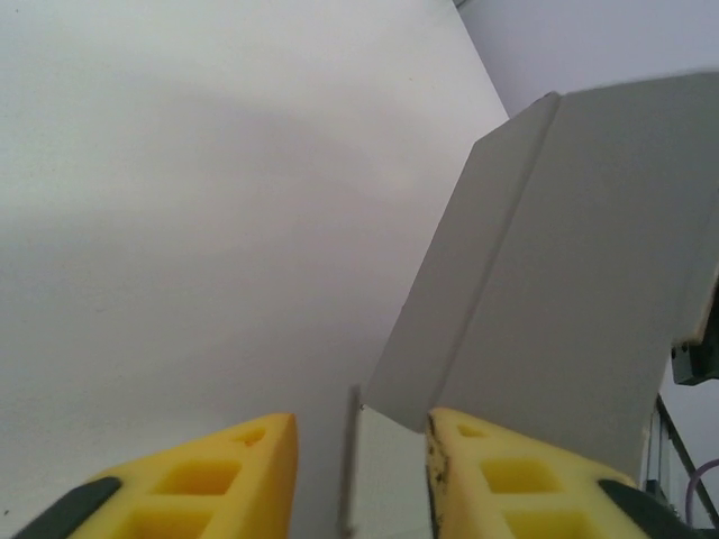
Quick one: the surface at column 239, row 109 nearer the lens than the surface at column 124, row 338?
Nope
Compare the depth of the surface at column 90, row 143 and the surface at column 438, row 421. Which is farther?
surface at column 90, row 143
From the camera, how far is the surface at column 230, row 166? Report lengths in m. Number only.
0.214
When you look at this photo, can you tell me which of the two, the surface at column 269, row 27 or the surface at column 110, row 480, is positioned farther away from the camera that took it?
surface at column 269, row 27
What is the true 3D distance from the surface at column 230, row 166 to the surface at column 438, row 421? Report lengths in m. Number only.
0.171
